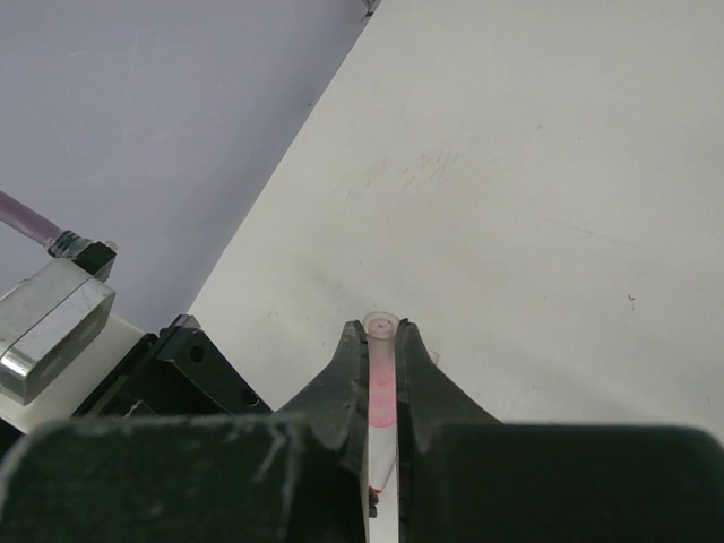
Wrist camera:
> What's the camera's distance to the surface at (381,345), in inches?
4.8 in
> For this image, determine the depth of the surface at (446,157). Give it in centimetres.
46.7 cm
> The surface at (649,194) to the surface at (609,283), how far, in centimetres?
7.1 cm
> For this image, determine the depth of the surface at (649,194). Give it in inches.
12.9 in
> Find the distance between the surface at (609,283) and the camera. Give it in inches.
12.6 in
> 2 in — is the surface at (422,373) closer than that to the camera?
nope
